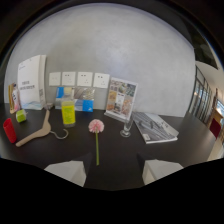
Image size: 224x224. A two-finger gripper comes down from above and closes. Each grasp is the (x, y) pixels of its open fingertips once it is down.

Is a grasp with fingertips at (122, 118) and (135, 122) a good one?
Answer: Yes

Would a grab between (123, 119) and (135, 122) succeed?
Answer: Yes

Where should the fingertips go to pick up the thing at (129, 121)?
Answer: [[123, 118], [135, 123]]

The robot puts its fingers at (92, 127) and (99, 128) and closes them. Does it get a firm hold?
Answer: No

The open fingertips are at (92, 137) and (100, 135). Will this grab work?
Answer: Yes

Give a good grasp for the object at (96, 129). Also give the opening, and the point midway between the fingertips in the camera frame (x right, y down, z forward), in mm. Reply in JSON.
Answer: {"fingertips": [[86, 126], [105, 128]], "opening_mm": 84, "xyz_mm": [-68, 65, 367]}

